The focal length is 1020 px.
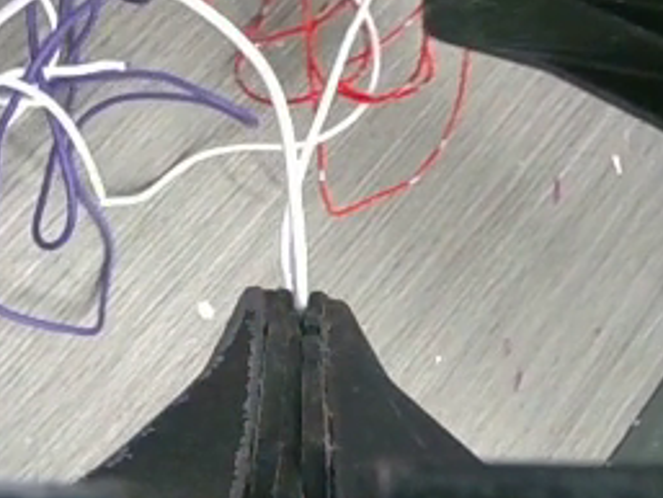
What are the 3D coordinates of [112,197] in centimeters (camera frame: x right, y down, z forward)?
(-6.0, -1.4, 27.7)

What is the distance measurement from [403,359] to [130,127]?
0.13 m

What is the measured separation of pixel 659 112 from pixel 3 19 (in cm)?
16.0

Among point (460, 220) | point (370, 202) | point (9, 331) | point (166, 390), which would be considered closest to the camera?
point (9, 331)

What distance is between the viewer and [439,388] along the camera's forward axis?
0.36 meters

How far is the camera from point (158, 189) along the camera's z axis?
285 millimetres

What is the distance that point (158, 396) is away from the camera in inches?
11.69

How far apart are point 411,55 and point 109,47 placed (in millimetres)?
105

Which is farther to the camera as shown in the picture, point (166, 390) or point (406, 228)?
point (406, 228)

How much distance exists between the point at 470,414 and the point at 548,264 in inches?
2.50

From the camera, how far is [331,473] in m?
0.08

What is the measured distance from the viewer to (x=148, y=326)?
29.1 cm

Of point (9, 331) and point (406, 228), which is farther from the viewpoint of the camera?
point (406, 228)

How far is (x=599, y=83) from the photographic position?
0.670 ft

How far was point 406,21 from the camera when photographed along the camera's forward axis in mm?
326

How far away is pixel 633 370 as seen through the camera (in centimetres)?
42.6

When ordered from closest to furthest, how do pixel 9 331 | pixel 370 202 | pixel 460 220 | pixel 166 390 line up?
pixel 9 331
pixel 166 390
pixel 370 202
pixel 460 220

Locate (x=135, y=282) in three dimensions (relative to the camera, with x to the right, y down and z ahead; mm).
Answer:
(-55, 9, 286)

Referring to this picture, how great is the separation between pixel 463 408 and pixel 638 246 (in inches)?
4.20

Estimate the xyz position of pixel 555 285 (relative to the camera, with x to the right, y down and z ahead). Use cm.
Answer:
(8.5, 1.3, 38.9)

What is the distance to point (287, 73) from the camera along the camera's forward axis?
0.30m

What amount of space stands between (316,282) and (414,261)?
4.1cm
